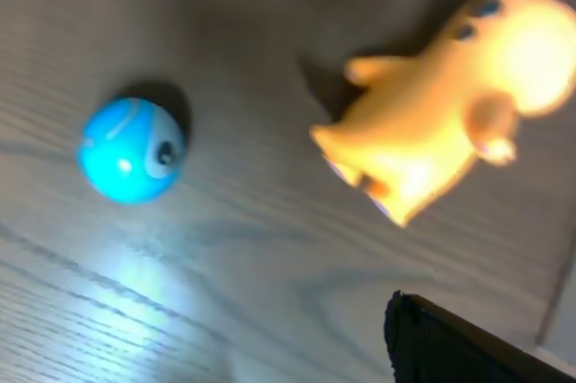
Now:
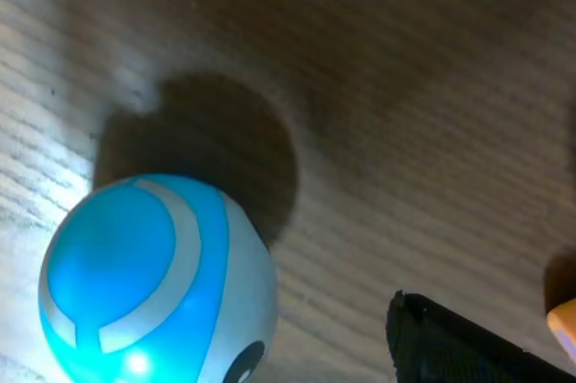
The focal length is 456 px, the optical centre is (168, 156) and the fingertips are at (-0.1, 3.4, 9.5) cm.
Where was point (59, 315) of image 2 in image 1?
[88, 139]
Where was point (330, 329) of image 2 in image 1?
[233, 196]
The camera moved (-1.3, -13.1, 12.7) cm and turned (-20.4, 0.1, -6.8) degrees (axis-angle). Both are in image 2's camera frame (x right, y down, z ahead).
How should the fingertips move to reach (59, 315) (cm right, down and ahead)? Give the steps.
Same point in image 1: (88, 139)
Lens distortion: small
Corrected for the turn = (88, 139) rotated by (20.4, -0.1, 6.8) degrees = (93, -44)
Disparity in y = -44 − 315 = -359 px
Pixels from centre = -44 − 156 = -200 px
Depth = (focal length × move down − pixels from centre × move ahead) ÷ disparity = (456 × (-13.1) − (-200) × 12.7) ÷ (-359) = (-5973.6 − (-2540)) ÷ (-359) = -3433.6 ÷ (-359) = 9.6 cm
Right of the camera = (x − centre x) × depth ÷ focal length = (59 − 168) × 9.6 ÷ 456 = -2.3 cm
Down from the camera = (y − centre y) × depth ÷ focal length = (315 − 156) × 9.6 ÷ 456 = 3.3 cm
From the fingertips = (right, down, depth) − fingertips = (-2.3, 3.3, 9.6) − (-0.1, 3.4, 9.5) = (-2.2, -0.1, 0.1) cm
Between the fingers? maybe
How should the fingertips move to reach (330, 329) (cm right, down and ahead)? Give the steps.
Same point in image 1: (233, 196)
Lens distortion: small
Corrected for the turn = (233, 196) rotated by (20.4, -0.1, 6.8) degrees = (239, 39)
Disparity in y = 39 − 329 = -290 px
Pixels from centre = 39 − 156 = -117 px
Depth = (focal length × move down − pixels from centre × move ahead) ÷ disparity = (456 × (-13.1) − (-117) × 12.7) ÷ (-290) = (-5973.6 − (-1485.9)) ÷ (-290) = -4487.7 ÷ (-290) = 15.5 cm
Right of the camera = (x − centre x) × depth ÷ focal length = (330 − 168) × 15.5 ÷ 456 = 5.5 cm
Down from the camera = (y − centre y) × depth ÷ focal length = (329 − 156) × 15.5 ÷ 456 = 5.9 cm
From the fingertips = (right, down, depth) − fingertips = (5.5, 5.9, 15.5) − (-0.1, 3.4, 9.5) = (5.6, 2.5, 6.0) cm
Between the fingers? no
